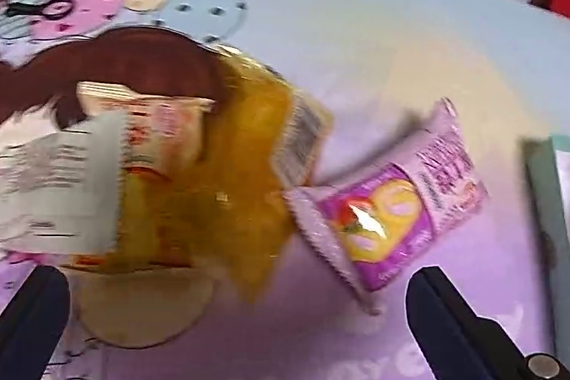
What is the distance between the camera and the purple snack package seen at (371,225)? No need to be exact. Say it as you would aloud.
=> Eighteen centimetres.
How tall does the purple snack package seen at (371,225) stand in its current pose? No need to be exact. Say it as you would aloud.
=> Four centimetres.
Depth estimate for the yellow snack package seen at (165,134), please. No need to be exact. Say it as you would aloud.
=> Twenty centimetres.
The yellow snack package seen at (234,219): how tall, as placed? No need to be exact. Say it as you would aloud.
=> Four centimetres.
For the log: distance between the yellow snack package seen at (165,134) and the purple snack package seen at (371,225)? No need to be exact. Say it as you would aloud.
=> Ten centimetres.
